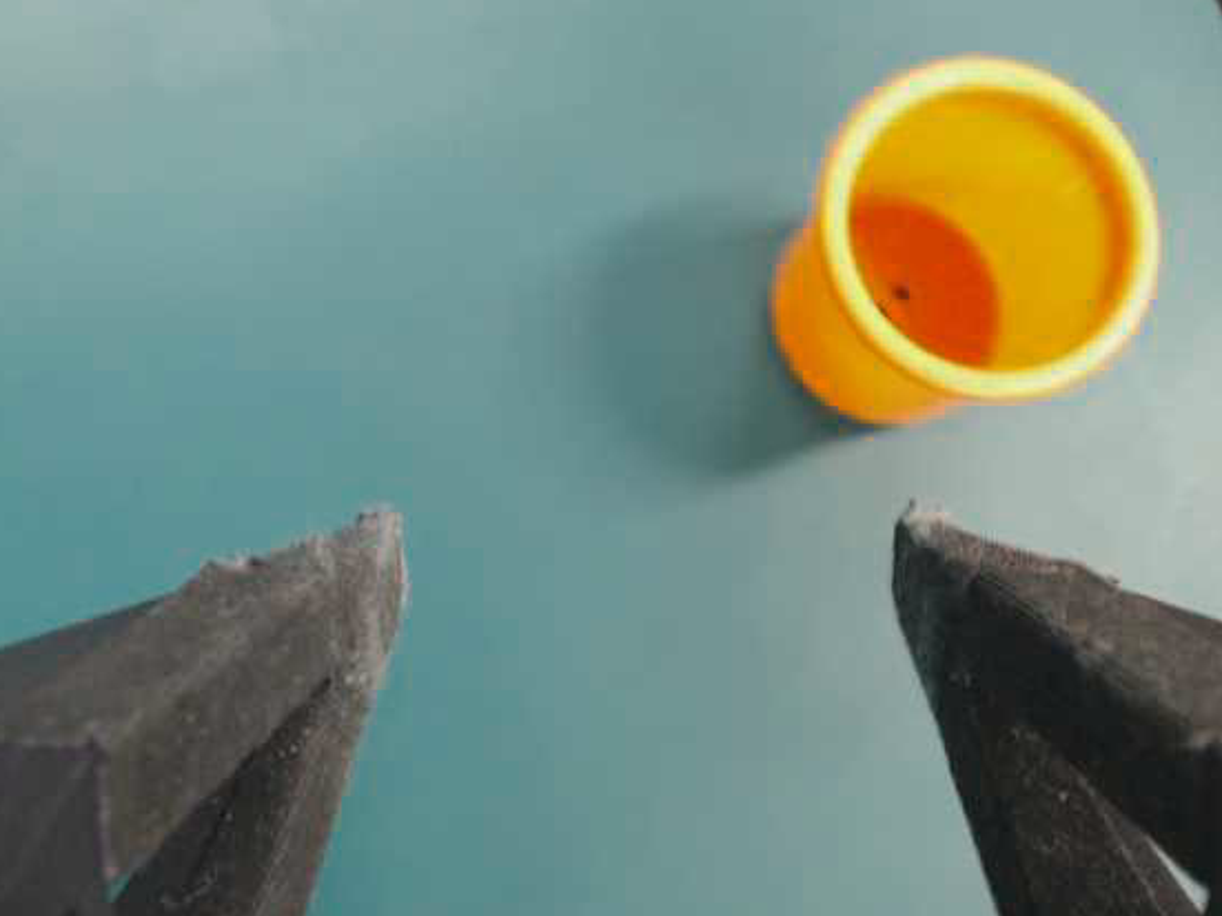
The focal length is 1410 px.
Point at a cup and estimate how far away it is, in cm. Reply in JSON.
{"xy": [972, 236], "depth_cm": 29.0}
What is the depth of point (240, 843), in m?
0.132
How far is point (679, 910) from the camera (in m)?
0.274
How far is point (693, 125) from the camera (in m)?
0.302
